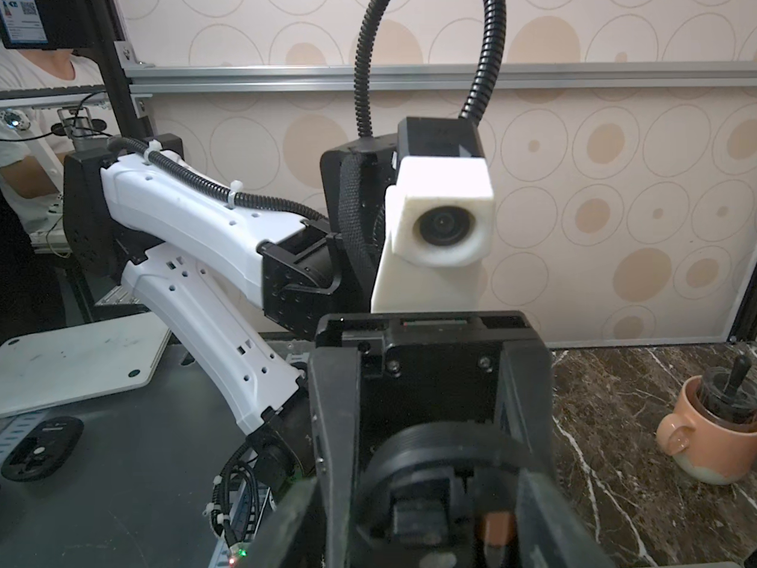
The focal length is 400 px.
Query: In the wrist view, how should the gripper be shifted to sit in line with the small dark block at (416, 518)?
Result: Left by 0.1 centimetres, down by 0.9 centimetres
